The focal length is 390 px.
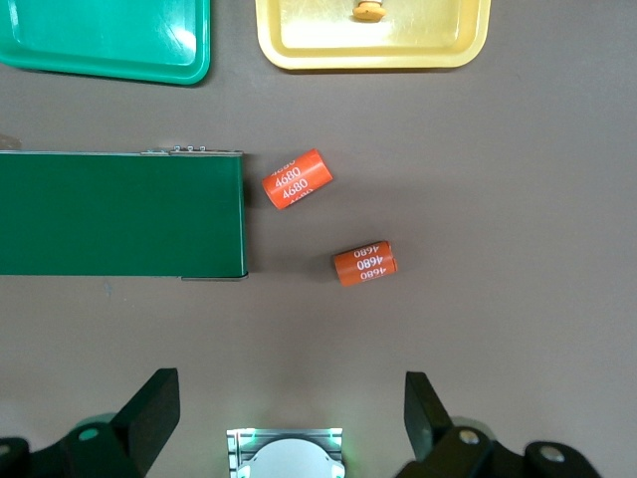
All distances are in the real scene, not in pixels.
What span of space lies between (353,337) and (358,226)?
0.181 m

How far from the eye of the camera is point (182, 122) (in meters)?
0.491

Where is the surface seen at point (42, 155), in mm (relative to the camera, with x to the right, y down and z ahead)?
(-315, -96, 431)

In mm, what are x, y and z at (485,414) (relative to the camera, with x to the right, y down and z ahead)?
(285, 302, 663)

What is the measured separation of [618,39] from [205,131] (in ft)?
1.744

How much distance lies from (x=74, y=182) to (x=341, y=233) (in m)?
0.338

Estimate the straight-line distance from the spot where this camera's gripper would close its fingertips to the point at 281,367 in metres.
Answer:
0.481

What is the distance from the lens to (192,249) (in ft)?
1.558

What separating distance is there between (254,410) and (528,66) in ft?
2.134

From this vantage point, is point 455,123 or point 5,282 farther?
point 5,282

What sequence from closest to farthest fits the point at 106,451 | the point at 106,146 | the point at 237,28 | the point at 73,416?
the point at 106,451 → the point at 237,28 → the point at 106,146 → the point at 73,416

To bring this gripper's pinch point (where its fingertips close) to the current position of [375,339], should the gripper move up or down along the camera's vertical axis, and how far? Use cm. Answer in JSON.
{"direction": "down", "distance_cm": 9.5}

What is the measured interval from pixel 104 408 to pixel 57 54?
535 mm

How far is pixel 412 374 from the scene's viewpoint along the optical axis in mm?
143

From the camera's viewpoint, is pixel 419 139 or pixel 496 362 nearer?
pixel 419 139

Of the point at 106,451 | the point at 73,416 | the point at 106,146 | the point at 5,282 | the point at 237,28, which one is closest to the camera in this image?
the point at 106,451

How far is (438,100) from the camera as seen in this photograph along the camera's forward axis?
493 millimetres

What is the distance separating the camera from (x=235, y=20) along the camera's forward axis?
455 millimetres

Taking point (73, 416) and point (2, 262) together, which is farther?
point (73, 416)

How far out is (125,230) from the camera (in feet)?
1.520

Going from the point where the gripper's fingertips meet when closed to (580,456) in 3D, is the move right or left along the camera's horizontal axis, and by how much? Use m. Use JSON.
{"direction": "right", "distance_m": 0.076}

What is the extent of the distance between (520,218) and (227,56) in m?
0.451

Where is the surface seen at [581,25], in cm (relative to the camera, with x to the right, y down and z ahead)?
(32.1, -26.5, 47.0)

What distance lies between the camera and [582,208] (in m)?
0.547

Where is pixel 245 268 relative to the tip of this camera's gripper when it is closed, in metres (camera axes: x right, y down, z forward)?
(-0.086, -0.024, 0.330)

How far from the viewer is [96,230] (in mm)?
462

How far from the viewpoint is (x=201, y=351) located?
1.980 feet
